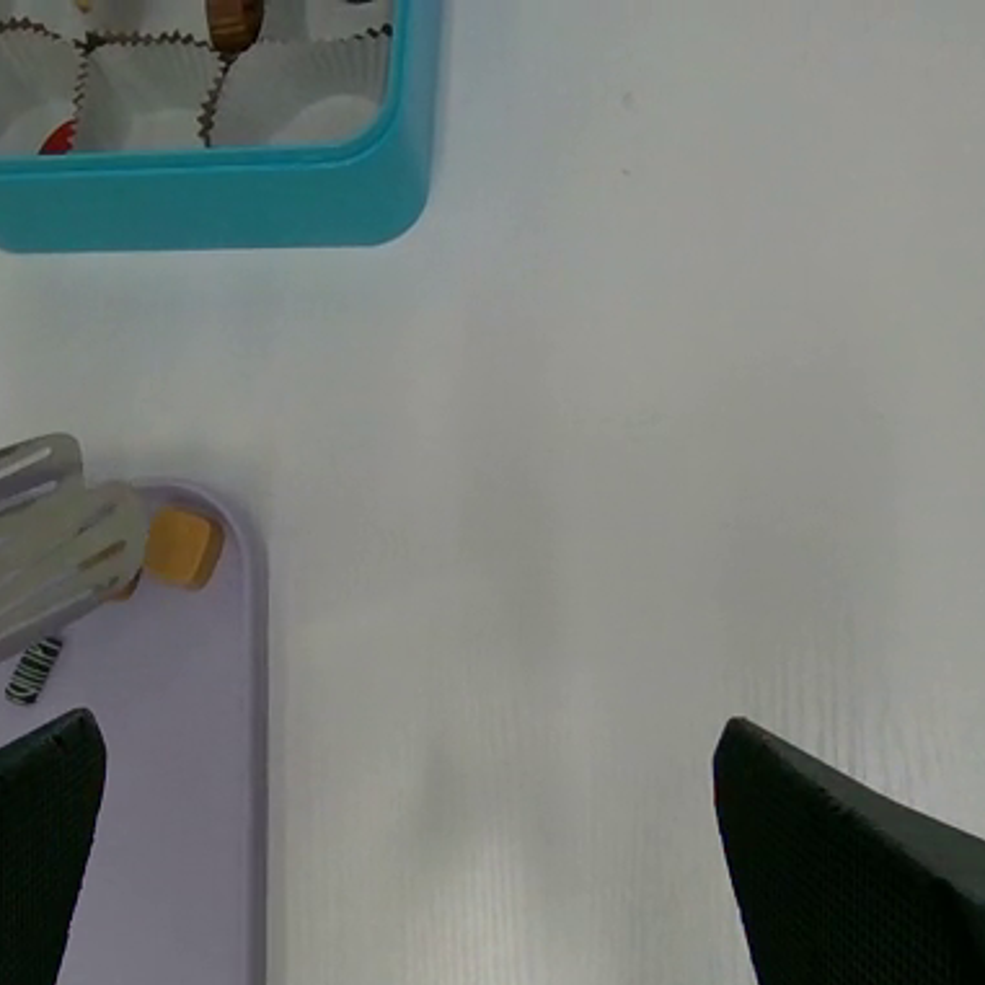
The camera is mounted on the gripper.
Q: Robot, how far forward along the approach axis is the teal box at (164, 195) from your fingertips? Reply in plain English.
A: About 248 mm.
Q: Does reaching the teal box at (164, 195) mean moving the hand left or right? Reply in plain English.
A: Easy: left.
